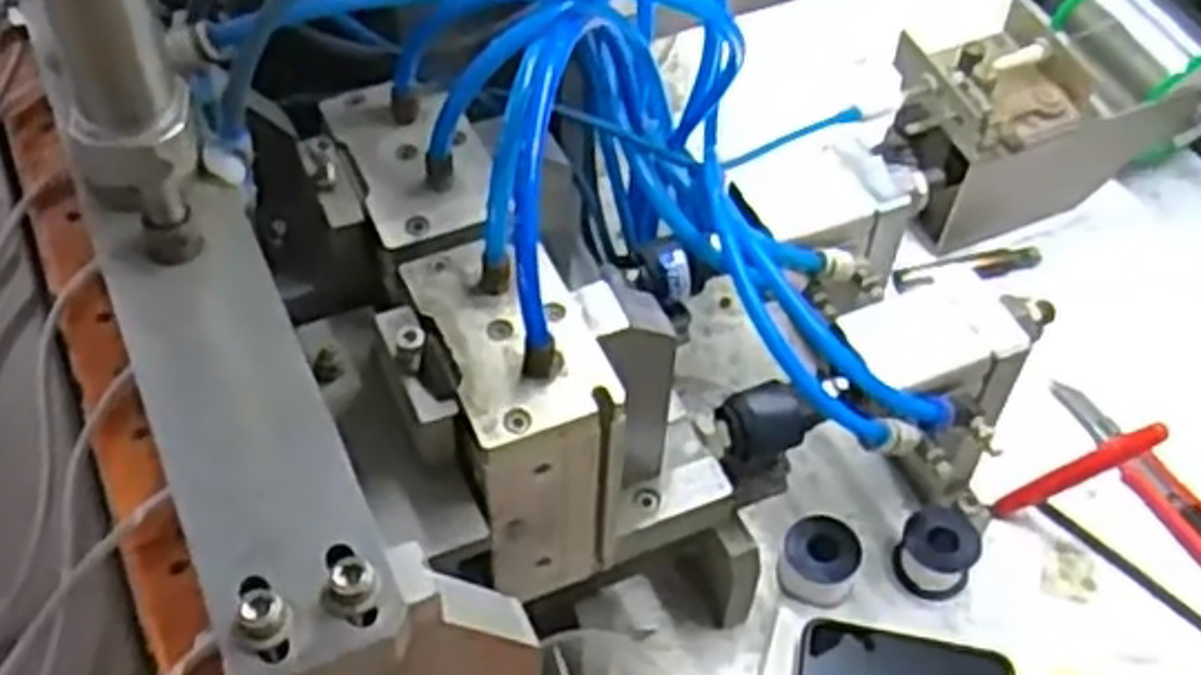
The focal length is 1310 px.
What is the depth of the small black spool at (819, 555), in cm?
51.4
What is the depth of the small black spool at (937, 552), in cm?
52.1
